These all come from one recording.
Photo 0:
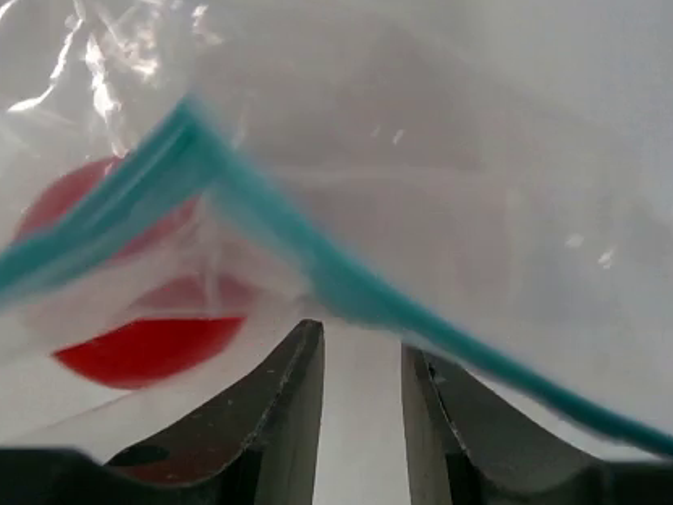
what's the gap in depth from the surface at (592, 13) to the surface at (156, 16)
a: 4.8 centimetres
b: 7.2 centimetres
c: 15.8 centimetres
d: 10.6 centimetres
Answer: a
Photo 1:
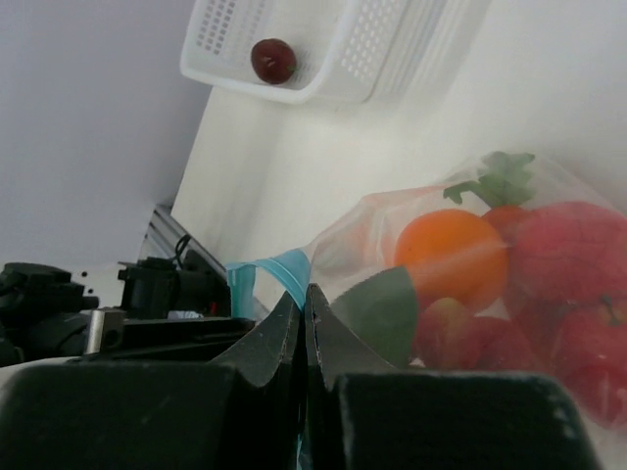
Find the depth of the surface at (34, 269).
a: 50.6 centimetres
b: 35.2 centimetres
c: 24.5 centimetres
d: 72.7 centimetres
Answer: c
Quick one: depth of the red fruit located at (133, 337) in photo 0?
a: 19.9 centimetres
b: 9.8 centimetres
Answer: a
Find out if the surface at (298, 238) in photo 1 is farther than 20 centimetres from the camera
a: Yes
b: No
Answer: a
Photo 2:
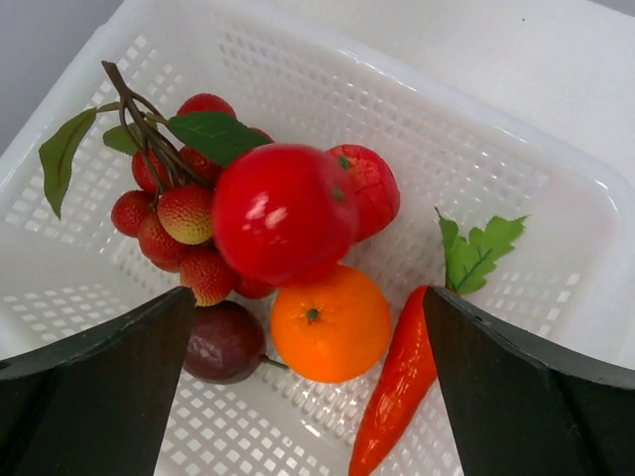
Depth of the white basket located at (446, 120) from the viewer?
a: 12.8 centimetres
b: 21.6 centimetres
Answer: b
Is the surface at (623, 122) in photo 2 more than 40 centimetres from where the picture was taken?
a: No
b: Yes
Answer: a
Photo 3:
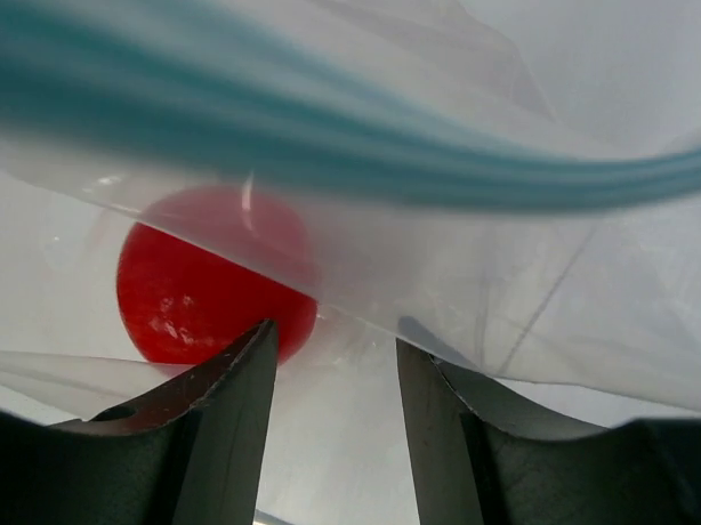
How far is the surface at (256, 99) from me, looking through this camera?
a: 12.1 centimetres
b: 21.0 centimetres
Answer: b
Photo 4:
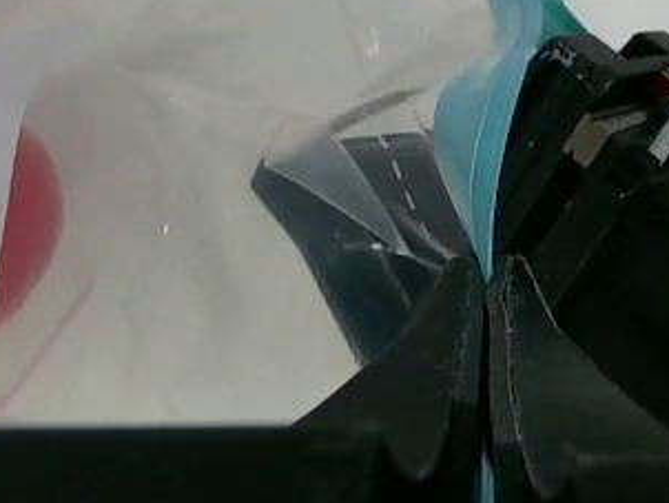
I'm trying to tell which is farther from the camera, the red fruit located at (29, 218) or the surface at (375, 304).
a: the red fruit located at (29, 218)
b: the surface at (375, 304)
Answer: a
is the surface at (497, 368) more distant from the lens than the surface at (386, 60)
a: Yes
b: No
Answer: b
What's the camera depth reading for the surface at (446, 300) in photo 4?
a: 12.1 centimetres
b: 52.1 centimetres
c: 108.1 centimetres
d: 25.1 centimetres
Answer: a
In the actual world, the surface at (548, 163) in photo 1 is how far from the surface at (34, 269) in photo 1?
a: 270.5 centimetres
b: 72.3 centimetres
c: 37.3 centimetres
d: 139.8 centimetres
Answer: c
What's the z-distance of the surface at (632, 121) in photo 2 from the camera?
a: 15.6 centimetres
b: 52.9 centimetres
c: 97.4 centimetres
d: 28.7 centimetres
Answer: d
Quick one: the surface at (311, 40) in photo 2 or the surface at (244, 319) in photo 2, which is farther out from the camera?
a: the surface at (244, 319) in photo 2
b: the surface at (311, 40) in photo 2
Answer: a
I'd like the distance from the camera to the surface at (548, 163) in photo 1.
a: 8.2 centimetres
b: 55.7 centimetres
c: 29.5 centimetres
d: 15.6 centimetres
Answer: c
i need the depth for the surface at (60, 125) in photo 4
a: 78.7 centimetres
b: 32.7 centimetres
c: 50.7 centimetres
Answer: b
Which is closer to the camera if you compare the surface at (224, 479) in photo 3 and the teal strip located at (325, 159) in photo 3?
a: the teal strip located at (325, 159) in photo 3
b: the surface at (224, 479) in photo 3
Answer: b
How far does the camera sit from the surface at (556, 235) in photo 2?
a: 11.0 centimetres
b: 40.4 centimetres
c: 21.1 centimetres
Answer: c
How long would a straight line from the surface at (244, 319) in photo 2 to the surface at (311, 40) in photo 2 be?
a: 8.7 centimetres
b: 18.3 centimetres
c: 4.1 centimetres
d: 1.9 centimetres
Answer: b
